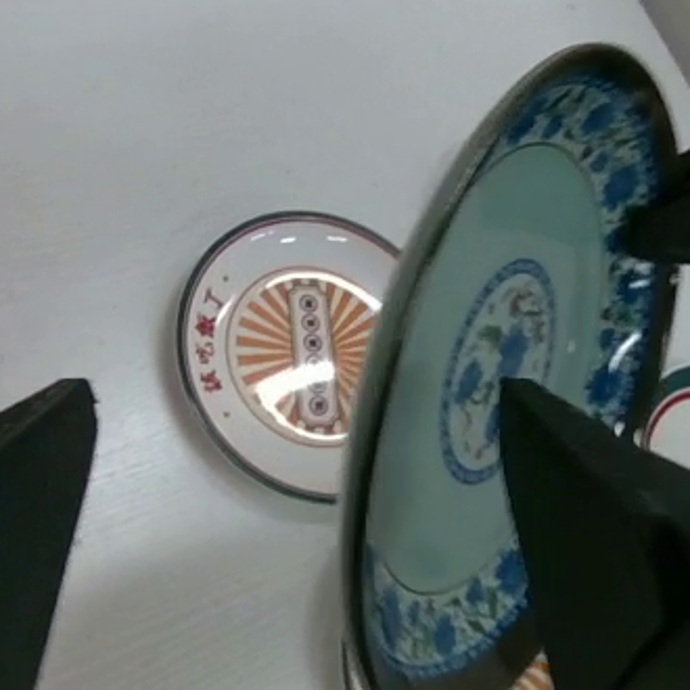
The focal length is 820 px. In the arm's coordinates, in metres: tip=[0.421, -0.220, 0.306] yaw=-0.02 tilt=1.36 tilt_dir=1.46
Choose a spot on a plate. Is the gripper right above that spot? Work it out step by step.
Plate: pixel (281, 300)
Spot straight below the gripper: (289, 395)
Offset right in the picture ~ 0.099 m
Offset up in the picture ~ 0.168 m
Picture right, in the arm's axes = (cos(yaw), sin(yaw)) = (cos(-0.02), sin(-0.02)) = (1.000, -0.020)
Picture up, in the arm's axes = (-sin(yaw), cos(yaw)) = (0.020, 1.000)
Move = offset right * picture right + offset up * picture up = 0.099 * (1.000, -0.020) + 0.168 * (0.020, 1.000) = (0.102, 0.166) m
Goal = tip + move = (0.421, -0.220) + (0.102, 0.166) = (0.523, -0.054) m
Length of the move = sqrt(0.102**2 + 0.166**2) = 0.195 m
Lined up (within 0.02 m)? 0.195 >= 0.02, so no
